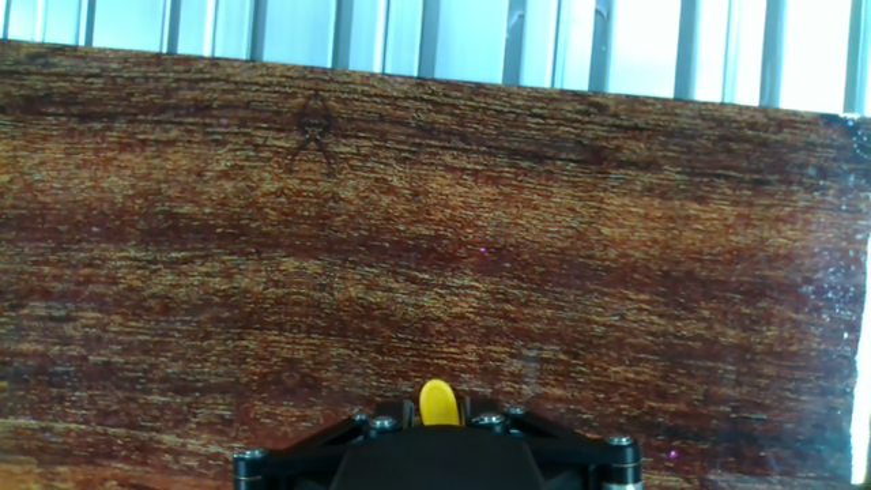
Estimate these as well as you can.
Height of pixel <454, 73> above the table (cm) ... 0.0
